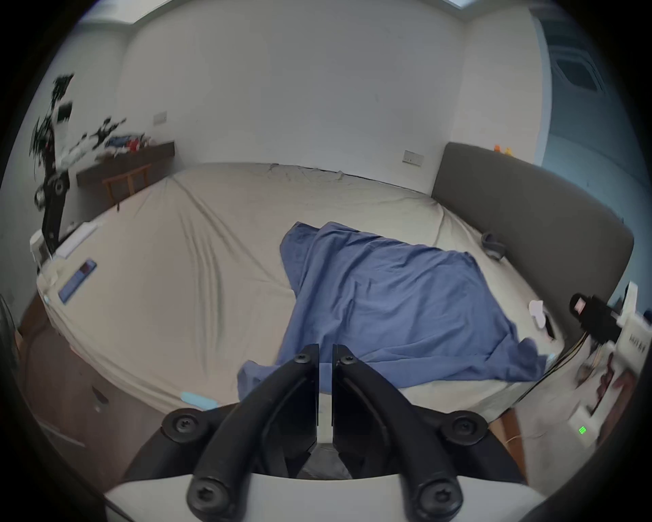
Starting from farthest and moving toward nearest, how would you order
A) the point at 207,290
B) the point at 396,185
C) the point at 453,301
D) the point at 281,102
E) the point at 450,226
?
the point at 396,185
the point at 281,102
the point at 450,226
the point at 453,301
the point at 207,290

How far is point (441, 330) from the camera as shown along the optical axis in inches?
12.31

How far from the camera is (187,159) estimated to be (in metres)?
1.217

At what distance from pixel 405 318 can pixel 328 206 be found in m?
0.529

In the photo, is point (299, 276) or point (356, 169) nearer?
point (299, 276)

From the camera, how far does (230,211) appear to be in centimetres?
58.1

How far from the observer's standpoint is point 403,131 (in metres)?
1.159

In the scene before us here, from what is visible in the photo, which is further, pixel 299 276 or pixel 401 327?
pixel 299 276

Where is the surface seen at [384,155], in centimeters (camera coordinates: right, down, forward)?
(44.0, -81.1, 128.4)

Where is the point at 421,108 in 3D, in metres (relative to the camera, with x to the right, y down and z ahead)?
(0.711, -1.146, 1.033)

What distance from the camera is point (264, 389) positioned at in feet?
0.205

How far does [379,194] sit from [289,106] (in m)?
0.906

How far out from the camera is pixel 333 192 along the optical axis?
2.954 ft

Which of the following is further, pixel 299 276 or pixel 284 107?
pixel 284 107

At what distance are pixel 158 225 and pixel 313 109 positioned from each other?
1230 millimetres

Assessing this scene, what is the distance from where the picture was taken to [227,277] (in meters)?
0.351

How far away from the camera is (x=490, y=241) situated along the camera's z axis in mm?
723

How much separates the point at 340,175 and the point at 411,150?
2.040ft

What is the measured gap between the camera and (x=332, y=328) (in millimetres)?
291

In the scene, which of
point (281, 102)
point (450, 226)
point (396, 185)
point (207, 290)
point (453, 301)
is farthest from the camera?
point (396, 185)

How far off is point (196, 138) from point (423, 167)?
187.0 cm

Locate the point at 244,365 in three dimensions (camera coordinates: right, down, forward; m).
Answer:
(-0.112, 0.141, 0.225)

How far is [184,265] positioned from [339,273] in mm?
344
